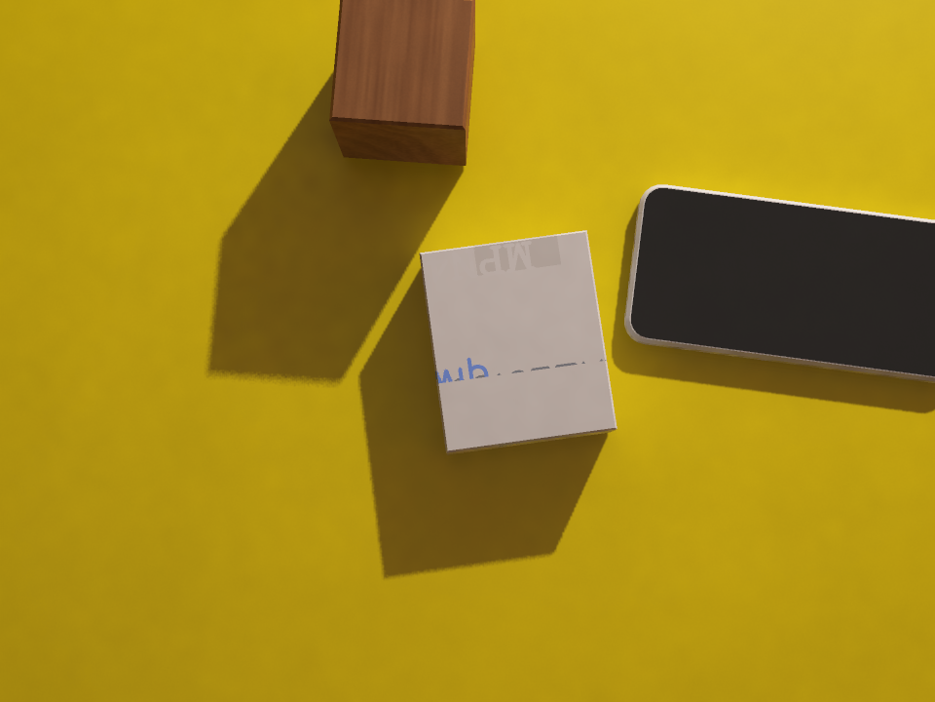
Compute the norm of the vector from point <910, 316> to the cube at <403, 80>. I need it in centimeters. A rough figure will do. Digits only.
24
Give me the depth of the box at <517, 342>. I need it in centimeters. A rough figure will do. Digits only.
48
how far away is the cube at <403, 80> from the camera in this shot
I need it in centimeters. A rough figure will do. Digits only.
47
